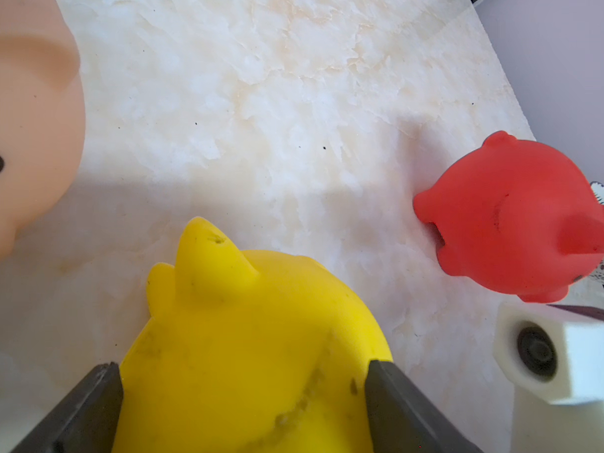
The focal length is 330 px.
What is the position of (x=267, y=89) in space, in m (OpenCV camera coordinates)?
(-0.028, -0.100, 0.251)

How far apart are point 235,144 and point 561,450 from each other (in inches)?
8.16

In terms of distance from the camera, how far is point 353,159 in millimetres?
294

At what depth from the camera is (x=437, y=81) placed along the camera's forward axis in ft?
1.424

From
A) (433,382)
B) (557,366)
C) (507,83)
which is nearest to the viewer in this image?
(557,366)

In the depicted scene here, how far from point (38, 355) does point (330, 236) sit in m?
0.187

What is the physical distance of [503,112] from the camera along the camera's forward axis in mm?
538

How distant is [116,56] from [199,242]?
0.500ft

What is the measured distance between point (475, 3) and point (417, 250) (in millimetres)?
588

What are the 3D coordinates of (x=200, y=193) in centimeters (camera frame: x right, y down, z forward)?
(-6.2, -1.9, 19.4)

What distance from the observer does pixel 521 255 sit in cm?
27.0

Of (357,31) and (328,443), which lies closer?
(328,443)

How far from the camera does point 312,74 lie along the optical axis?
290mm

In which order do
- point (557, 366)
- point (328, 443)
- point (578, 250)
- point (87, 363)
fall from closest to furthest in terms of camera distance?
1. point (328, 443)
2. point (87, 363)
3. point (557, 366)
4. point (578, 250)

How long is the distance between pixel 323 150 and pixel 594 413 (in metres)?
0.194

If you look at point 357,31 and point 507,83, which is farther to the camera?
point 507,83

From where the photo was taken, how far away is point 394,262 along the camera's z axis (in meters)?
0.292

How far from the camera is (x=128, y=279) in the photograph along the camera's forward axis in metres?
0.157

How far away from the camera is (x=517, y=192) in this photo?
268 mm

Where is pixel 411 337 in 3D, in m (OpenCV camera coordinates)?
(0.078, 0.077, 0.280)

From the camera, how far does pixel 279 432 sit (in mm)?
83

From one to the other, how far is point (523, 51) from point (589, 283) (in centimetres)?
36.6

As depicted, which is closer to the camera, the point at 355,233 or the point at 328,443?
the point at 328,443
